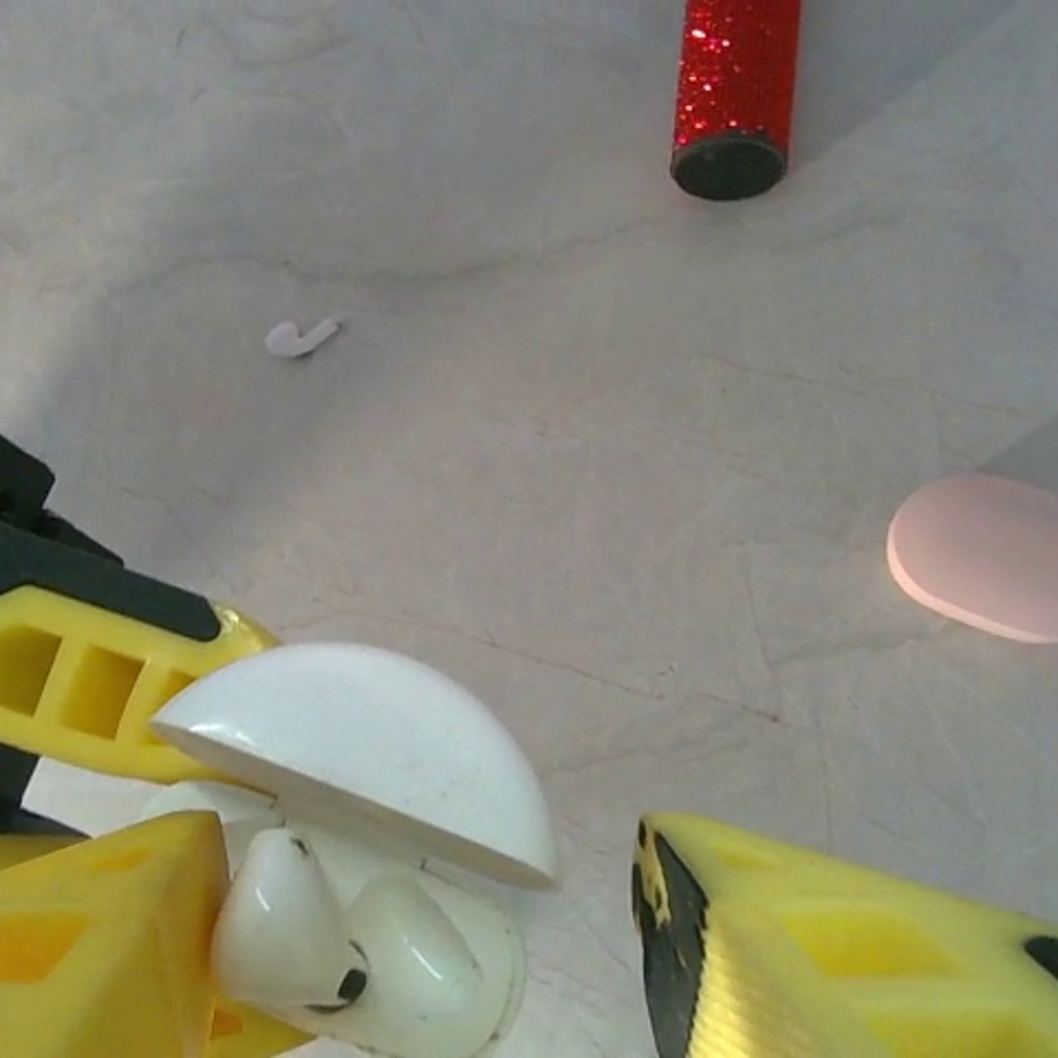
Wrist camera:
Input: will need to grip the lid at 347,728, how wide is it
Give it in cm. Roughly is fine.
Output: 2
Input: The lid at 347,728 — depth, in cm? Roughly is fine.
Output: 9
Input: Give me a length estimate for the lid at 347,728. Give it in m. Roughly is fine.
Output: 0.04
